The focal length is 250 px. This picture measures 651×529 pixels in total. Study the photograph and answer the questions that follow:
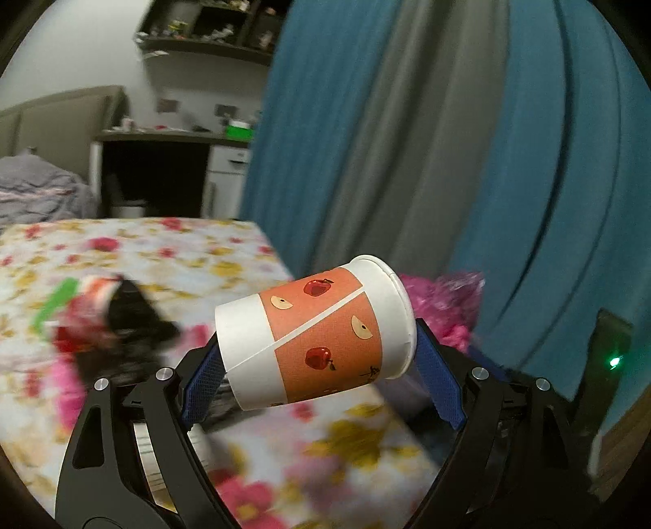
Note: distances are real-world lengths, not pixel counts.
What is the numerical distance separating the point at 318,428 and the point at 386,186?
1.515 feet

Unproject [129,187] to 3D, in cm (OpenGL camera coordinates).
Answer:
(-126.1, 46.6, -121.0)

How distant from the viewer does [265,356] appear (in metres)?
0.089

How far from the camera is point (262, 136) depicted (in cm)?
110.3

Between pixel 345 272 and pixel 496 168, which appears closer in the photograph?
pixel 345 272

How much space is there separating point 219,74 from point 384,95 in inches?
63.03

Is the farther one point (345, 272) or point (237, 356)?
point (345, 272)

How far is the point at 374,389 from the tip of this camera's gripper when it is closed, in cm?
23.9

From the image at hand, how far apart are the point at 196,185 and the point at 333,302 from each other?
4.775ft

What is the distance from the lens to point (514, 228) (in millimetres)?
328

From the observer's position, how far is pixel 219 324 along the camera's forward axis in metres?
0.095

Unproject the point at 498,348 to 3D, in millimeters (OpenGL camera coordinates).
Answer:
(300, -152, -323)

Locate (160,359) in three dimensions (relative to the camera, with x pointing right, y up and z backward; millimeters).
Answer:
(-196, -121, -235)

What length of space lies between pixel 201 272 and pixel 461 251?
1.667 feet

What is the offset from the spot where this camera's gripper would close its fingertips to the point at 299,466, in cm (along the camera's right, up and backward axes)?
(-2.2, -17.1, -5.1)

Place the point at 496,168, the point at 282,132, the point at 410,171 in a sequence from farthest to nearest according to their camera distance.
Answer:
1. the point at 282,132
2. the point at 410,171
3. the point at 496,168

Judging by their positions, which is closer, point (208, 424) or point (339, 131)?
point (208, 424)

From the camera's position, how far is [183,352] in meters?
0.259

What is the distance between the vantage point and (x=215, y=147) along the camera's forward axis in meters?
1.163

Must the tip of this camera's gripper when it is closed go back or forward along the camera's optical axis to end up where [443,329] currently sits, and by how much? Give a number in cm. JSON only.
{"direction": "forward", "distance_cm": 6.7}

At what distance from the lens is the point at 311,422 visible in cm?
23.2

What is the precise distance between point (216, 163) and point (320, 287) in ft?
4.455

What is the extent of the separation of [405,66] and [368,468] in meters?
0.658

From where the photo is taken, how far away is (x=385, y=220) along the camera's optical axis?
529 mm

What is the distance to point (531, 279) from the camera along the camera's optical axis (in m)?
0.285

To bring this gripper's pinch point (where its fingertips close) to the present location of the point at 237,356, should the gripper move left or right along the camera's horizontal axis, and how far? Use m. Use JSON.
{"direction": "left", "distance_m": 0.033}

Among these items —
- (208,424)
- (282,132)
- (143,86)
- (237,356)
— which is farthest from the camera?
(143,86)
